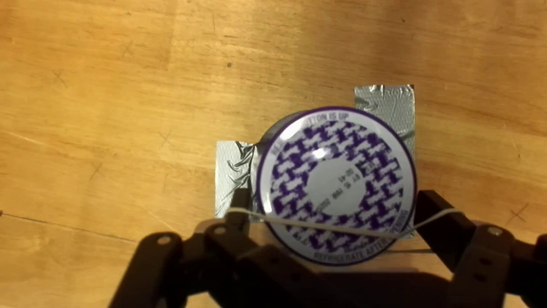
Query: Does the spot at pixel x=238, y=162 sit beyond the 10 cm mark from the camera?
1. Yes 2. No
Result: 1
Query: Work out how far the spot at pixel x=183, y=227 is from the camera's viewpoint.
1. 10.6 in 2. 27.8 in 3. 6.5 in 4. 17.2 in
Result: 1
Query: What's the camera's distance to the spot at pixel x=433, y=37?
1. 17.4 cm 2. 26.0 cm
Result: 2
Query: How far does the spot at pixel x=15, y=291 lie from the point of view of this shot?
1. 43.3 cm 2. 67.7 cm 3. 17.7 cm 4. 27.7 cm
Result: 4
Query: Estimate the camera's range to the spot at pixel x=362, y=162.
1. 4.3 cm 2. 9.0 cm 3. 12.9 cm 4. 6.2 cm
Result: 3
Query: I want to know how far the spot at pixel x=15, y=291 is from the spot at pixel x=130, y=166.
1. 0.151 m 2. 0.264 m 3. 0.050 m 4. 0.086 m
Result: 1
